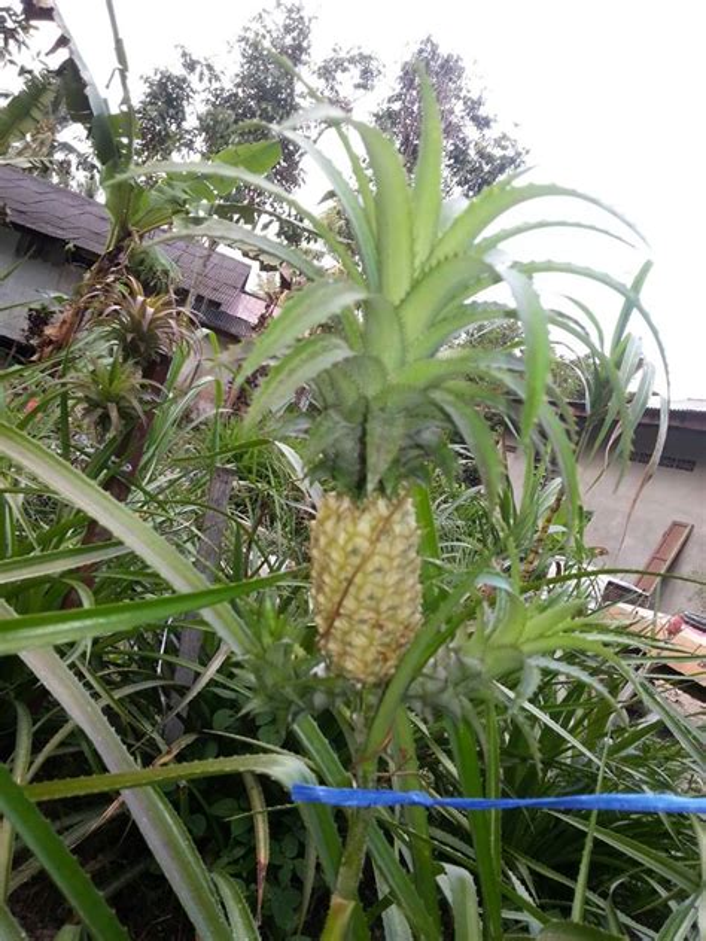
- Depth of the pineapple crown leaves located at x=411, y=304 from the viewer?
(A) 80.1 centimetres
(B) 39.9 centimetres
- A
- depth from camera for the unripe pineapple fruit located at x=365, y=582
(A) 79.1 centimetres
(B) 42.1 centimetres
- A
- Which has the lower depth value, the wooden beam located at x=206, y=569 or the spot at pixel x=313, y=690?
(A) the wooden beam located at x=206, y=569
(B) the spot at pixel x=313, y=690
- B
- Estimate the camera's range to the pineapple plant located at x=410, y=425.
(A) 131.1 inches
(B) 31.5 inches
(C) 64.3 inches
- B
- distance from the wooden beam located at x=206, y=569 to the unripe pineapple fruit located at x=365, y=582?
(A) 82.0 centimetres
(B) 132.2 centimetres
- A
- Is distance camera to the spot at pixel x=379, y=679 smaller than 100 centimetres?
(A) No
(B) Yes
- B
